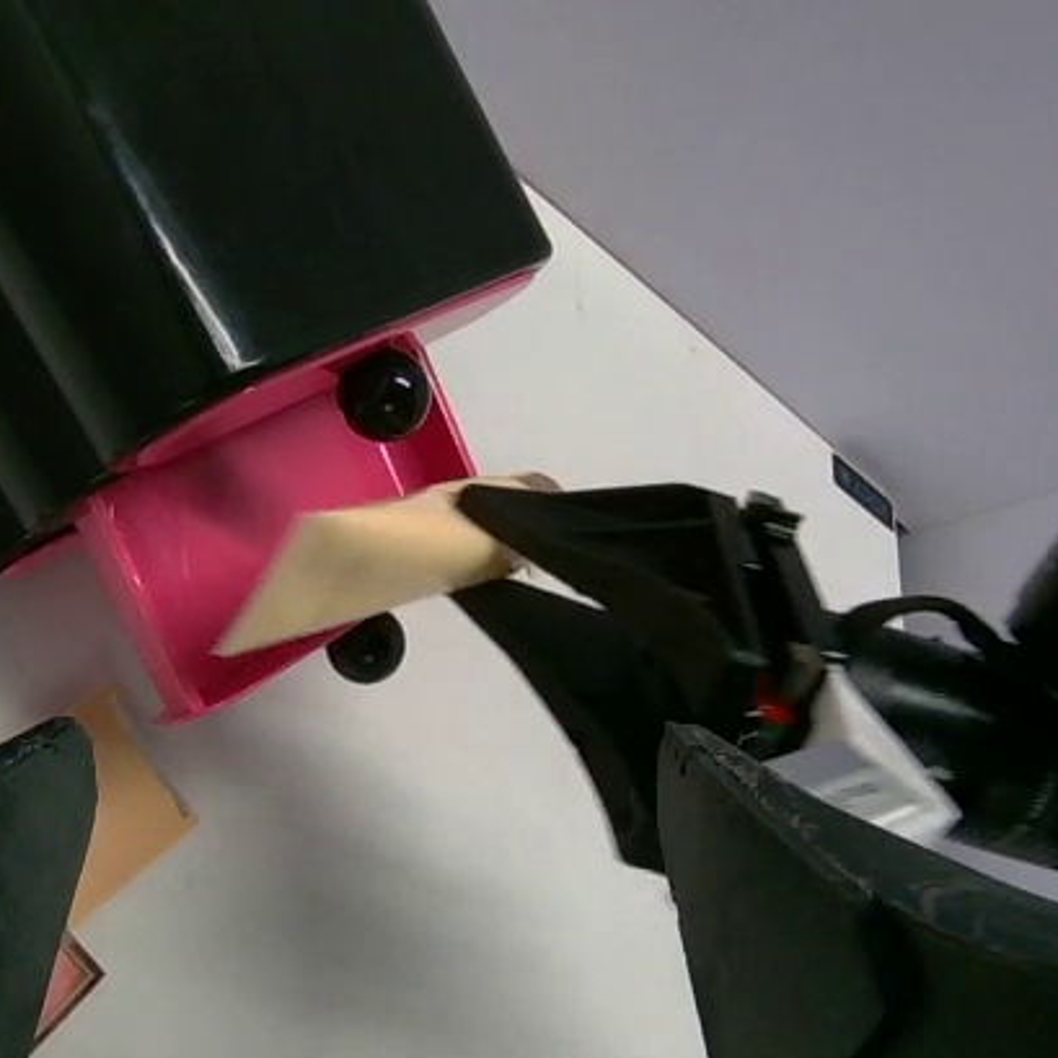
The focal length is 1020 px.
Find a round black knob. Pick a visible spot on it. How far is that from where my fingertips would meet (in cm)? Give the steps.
Where the fingertips would meet: pixel (371, 745), depth ≈ 14.9 cm
Round black knob: pixel (384, 394), depth ≈ 32.0 cm
Forward = object depth - fingertip depth = 32.0 - 14.9 = 17.1 cm
Right of the fingertips ≈ -0.2 cm
Down from the fingertips ≈ -9.1 cm
Distance = sqrt(forward^2 + right^2 + down^2) = sqrt(17.1^2 + (-0.2)^2 + (-9.1)^2) = 19.4 cm
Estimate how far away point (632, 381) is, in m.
0.708
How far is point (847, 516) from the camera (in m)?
0.884
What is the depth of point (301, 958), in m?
0.434
